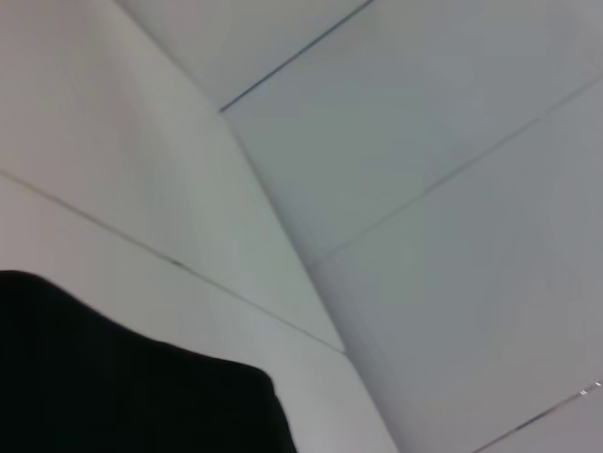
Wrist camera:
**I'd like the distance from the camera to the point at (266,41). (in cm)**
101.0 centimeters.

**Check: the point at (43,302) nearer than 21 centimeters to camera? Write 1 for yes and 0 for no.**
0

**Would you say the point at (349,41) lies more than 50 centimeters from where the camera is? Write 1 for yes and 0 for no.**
1

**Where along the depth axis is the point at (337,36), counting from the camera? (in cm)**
104.3 centimeters.

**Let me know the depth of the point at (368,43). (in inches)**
40.1 inches.

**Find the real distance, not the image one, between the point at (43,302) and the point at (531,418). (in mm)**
668 millimeters.

